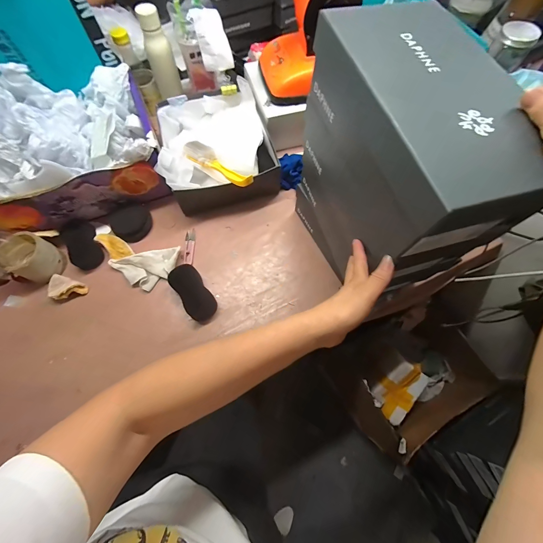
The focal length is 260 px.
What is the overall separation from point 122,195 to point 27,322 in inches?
13.50

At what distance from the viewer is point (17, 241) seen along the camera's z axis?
0.541m

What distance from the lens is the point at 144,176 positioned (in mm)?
593

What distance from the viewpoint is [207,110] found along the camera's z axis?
2.361 feet

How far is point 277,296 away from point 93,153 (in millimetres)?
515

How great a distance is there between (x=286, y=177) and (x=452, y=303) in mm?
689

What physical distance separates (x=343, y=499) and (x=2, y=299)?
1334 millimetres

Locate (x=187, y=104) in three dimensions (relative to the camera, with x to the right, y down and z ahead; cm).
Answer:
(-23.2, -46.4, 71.1)

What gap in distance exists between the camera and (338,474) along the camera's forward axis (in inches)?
43.00

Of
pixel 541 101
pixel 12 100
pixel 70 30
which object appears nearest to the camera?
pixel 541 101

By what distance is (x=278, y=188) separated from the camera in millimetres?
672

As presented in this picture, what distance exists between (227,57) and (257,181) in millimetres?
349

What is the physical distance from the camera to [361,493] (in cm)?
102.7

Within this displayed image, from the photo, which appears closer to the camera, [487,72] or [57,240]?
[487,72]

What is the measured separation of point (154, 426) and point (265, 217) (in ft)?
1.681

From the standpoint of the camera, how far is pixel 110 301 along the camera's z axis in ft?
1.872

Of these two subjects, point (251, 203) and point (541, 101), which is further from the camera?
point (251, 203)

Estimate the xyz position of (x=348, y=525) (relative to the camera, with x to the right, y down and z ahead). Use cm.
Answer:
(30.2, 99.3, 100.1)

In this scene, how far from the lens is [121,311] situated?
0.566 meters

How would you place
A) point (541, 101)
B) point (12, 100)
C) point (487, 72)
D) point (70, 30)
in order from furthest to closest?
point (70, 30) > point (12, 100) > point (487, 72) > point (541, 101)

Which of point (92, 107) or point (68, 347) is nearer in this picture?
point (68, 347)

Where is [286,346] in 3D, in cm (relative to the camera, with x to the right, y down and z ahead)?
(1.6, 8.0, 27.3)

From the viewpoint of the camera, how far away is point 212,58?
2.197ft
